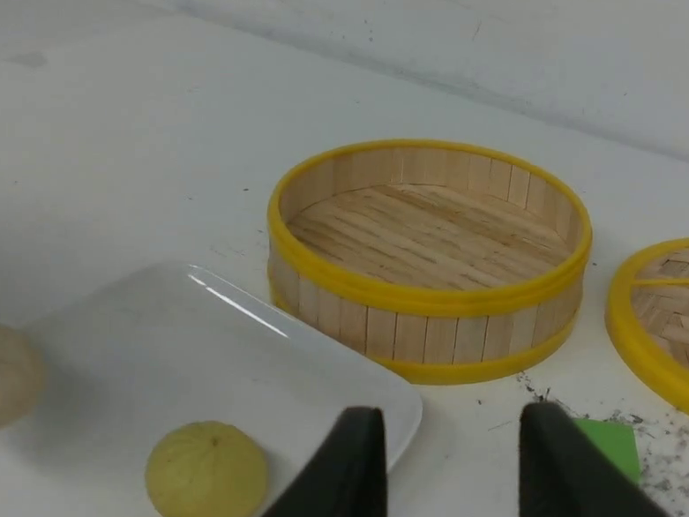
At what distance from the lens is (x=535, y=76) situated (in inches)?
33.75

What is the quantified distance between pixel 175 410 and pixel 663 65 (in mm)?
577

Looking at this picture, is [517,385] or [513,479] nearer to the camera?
[513,479]

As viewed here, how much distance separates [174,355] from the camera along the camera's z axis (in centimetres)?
49.9

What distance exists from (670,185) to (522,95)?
0.706ft

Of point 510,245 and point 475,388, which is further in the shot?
point 510,245

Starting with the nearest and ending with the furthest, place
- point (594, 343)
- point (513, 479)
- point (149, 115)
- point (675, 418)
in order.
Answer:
point (513, 479)
point (675, 418)
point (594, 343)
point (149, 115)

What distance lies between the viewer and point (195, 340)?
511 millimetres

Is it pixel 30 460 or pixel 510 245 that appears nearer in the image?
pixel 30 460

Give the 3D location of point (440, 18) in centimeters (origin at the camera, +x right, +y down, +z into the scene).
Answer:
(10.9, -27.4, 90.5)

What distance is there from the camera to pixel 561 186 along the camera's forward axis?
58.2 centimetres

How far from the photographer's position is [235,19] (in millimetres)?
1116

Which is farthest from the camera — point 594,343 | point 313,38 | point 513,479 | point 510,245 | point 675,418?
point 313,38

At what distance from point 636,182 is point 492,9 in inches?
10.24

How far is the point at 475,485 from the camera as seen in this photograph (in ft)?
1.376

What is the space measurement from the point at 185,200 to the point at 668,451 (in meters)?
0.428

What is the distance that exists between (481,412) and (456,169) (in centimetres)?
23.5

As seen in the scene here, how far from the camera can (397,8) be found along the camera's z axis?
93.5 centimetres

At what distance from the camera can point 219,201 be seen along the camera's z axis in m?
0.682

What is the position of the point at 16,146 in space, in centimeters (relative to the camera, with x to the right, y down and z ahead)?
(-29.8, -10.3, 76.6)

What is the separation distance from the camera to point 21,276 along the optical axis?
1.911 feet

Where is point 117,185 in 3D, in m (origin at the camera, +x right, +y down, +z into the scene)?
(-0.191, -0.062, 0.703)

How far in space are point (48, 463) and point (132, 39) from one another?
0.738 meters
